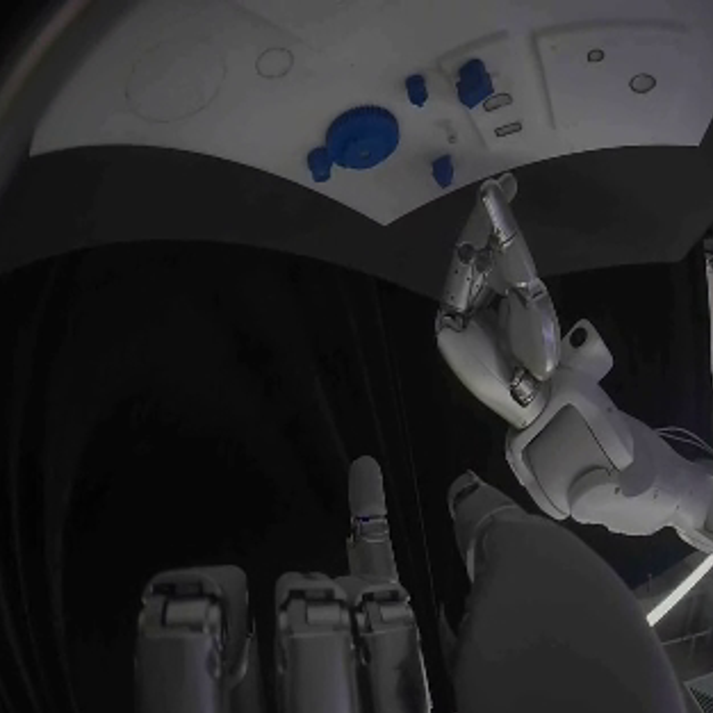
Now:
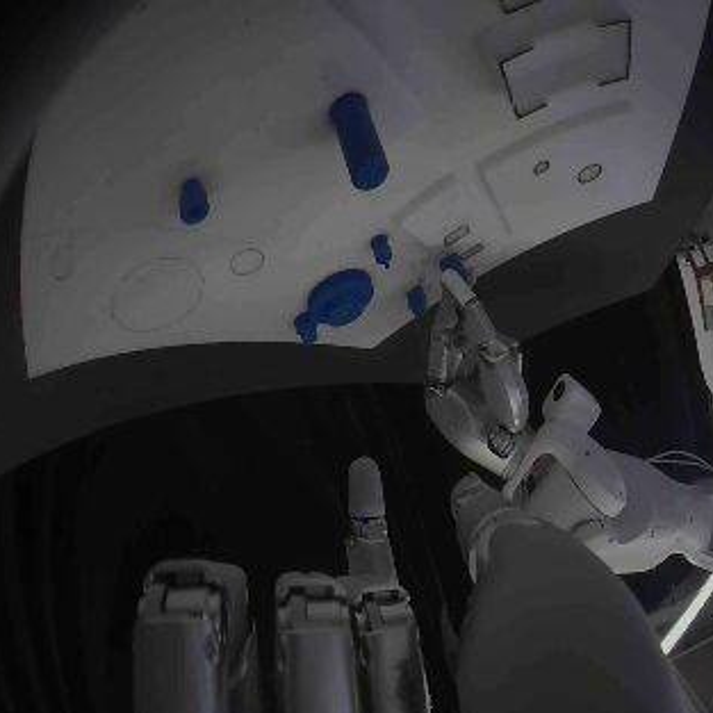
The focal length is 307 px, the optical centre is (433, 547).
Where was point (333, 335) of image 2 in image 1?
[347, 188]
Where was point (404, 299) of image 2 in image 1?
[429, 166]
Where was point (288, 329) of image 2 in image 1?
[300, 163]
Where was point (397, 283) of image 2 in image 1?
[425, 143]
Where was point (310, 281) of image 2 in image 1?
[335, 109]
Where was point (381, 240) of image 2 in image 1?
[418, 81]
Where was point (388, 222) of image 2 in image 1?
[429, 62]
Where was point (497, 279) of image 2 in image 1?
[534, 184]
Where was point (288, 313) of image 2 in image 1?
[304, 142]
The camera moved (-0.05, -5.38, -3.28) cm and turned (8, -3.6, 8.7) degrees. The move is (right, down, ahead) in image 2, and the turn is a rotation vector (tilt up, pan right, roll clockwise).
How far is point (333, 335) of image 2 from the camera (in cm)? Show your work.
Same point in image 1: (347, 188)
Lens distortion: too large to triangulate
Estimated depth ≈ 31.7 cm
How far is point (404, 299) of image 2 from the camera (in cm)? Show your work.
Same point in image 1: (429, 166)
Lens distortion: too large to triangulate
Estimated depth ≈ 30.6 cm
